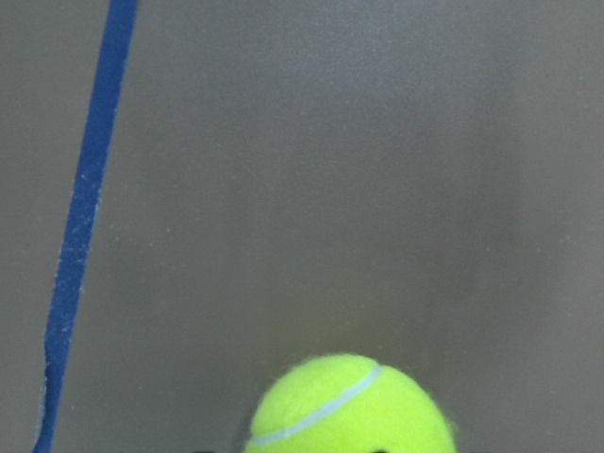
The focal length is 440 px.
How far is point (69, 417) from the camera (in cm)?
17.5
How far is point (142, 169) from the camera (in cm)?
16.6
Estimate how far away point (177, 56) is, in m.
0.163
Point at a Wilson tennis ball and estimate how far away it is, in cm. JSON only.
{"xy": [344, 403], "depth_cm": 12.7}
